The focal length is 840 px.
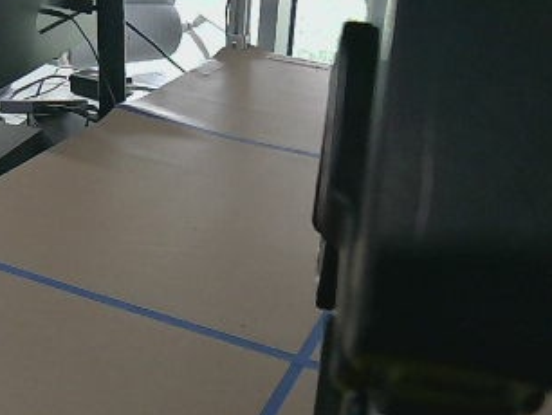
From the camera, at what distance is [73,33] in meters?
1.257

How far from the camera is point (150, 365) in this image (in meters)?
0.629

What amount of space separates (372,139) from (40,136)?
3.503 ft

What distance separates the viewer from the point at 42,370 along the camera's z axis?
0.611 m

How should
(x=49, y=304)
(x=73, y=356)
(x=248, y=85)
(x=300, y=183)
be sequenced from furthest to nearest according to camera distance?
(x=248, y=85) > (x=300, y=183) > (x=49, y=304) > (x=73, y=356)

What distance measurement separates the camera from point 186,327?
0.680m

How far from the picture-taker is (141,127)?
1.069 meters

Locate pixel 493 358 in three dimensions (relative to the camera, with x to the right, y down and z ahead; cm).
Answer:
(2.8, 1.9, 11.1)

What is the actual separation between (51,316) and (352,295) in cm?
59.6

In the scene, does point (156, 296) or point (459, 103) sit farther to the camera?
point (156, 296)

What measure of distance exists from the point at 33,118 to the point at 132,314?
59.5 cm

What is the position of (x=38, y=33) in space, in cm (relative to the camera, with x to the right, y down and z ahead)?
(-33.3, -24.4, 115.0)

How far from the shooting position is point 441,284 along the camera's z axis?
0.111 meters

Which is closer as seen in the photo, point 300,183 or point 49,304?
point 49,304

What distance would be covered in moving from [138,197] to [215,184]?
9.4 cm

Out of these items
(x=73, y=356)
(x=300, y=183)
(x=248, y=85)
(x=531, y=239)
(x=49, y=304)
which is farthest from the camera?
(x=248, y=85)

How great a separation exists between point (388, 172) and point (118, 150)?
902 mm

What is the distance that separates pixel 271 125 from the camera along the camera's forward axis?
3.626ft

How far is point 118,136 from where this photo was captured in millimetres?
1030

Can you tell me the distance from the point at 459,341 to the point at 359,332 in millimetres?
13

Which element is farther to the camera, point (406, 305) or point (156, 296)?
point (156, 296)

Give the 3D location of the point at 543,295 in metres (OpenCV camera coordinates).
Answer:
(0.034, 0.011, 0.110)

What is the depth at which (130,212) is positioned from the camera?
33.45 inches
